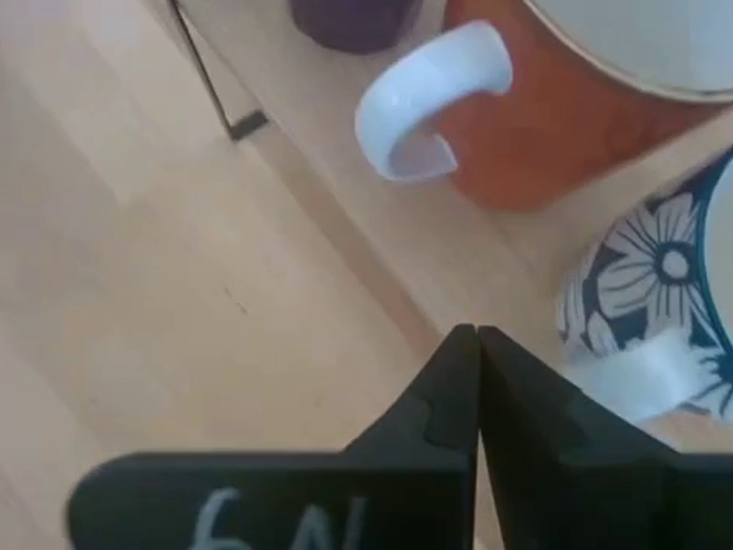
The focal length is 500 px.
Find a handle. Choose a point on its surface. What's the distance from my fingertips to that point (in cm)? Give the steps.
Where the fingertips would meet: at (484, 356), depth: about 10.9 cm
Handle: at (457, 68), depth: about 12.2 cm
Forward = object depth - fingertip depth = 12.2 - 10.9 = 1.3 cm
Right of the fingertips: about -0.5 cm
Down from the fingertips: about -6.8 cm
Straight-line distance = sqrt(forward^2 + right^2 + down^2) = sqrt(1.3^2 + (-0.5)^2 + (-6.8)^2) = 6.9 cm
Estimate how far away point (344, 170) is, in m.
0.21
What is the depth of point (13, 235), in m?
0.32
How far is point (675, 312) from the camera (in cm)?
13.0
